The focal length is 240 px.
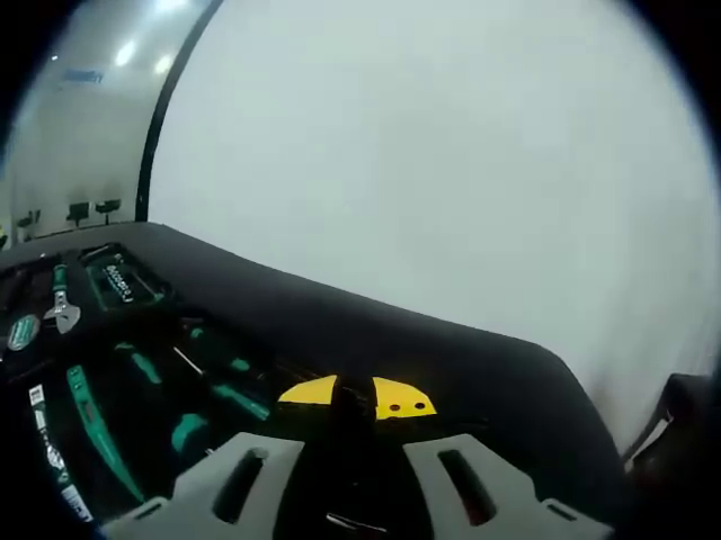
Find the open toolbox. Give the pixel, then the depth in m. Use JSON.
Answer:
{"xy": [158, 338], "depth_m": 0.126}

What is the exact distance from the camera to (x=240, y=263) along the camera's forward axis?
0.387 meters

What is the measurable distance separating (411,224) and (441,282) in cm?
9.8

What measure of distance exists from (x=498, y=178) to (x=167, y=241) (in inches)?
24.88

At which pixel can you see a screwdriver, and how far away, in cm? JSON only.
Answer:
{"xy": [239, 401], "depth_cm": 10.7}

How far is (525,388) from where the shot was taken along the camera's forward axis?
0.551 feet

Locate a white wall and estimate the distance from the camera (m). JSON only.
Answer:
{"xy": [451, 170], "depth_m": 0.304}

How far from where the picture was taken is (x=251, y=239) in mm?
445

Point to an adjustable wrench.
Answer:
(61, 305)

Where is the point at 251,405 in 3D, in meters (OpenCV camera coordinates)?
(-0.059, 0.076, 0.108)

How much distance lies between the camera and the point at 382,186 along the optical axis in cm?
34.2

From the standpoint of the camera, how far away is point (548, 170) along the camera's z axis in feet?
0.816

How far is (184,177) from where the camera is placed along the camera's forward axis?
1.632 feet

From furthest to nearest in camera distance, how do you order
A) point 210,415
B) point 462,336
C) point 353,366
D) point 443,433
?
point 462,336 → point 353,366 → point 210,415 → point 443,433

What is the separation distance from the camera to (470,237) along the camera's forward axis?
31.5cm

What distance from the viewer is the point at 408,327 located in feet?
0.924

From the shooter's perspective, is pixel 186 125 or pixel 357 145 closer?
pixel 357 145

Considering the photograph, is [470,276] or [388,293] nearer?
[470,276]

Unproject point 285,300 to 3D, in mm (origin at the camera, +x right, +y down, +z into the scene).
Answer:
(-87, 38, 277)

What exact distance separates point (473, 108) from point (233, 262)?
47.3 cm

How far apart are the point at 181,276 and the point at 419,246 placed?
13.10 inches
